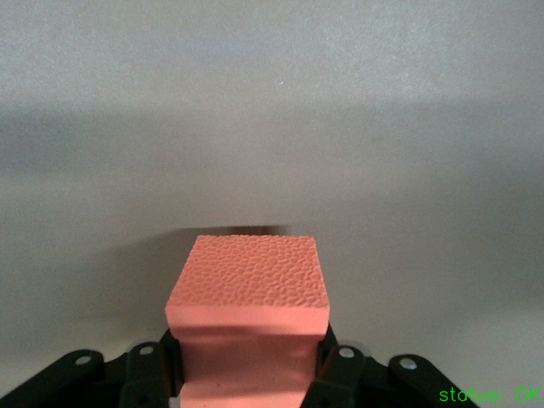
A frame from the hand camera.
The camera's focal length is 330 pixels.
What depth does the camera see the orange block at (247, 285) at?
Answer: 128 mm.
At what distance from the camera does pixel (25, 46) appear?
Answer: 148 mm.
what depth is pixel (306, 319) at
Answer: 118 mm.
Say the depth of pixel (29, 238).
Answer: 177 mm.
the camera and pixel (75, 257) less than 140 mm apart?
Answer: Nope.
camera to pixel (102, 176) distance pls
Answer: 171 mm.
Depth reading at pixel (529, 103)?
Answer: 187 mm.
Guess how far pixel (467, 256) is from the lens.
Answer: 217 mm.
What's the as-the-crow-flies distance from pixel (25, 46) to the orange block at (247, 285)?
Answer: 147 mm.
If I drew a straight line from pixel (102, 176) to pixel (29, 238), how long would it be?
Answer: 54 mm.
